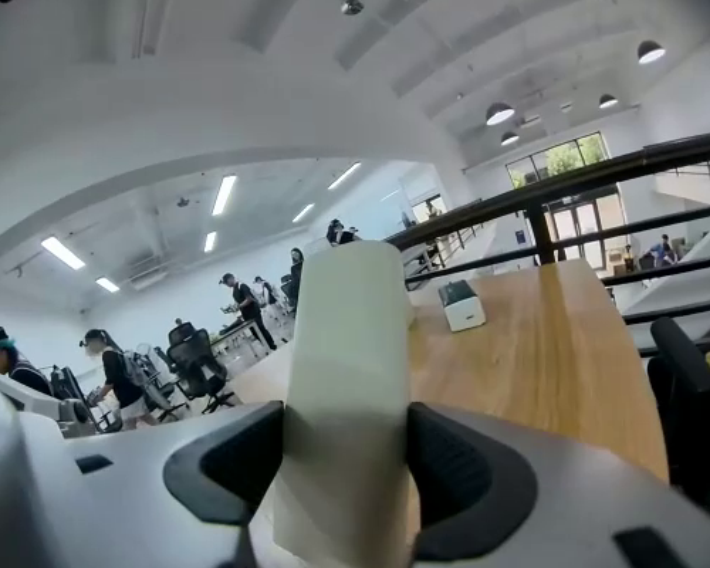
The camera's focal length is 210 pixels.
The estimated depth of the block at (345, 399) from the camera is 84 mm.
The camera depth at the surface at (294, 482) is 76 mm.
The range from the camera to the surface at (382, 149) is 2892 mm.
